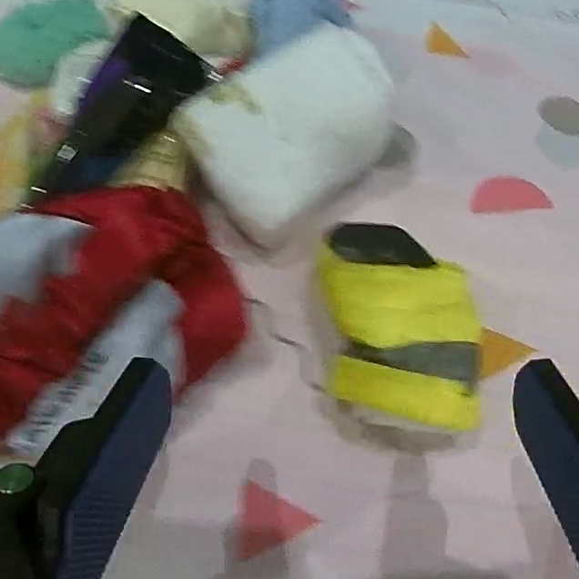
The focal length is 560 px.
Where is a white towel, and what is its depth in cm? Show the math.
Location: (286, 130)
Endpoints: (209, 186), (390, 77)
Apparent size = √((390 − 209)² + (186 − 77)²) = 211 px
Actual size ≈ 8.1 cm
Distance = focal length × actual size / apparent size = 560 × 8.1 / 211 = 21.5 cm
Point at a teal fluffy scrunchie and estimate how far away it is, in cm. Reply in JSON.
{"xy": [33, 35], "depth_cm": 29.1}
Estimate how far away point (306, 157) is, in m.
0.21
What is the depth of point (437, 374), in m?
0.16
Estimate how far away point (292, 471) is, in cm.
16.8
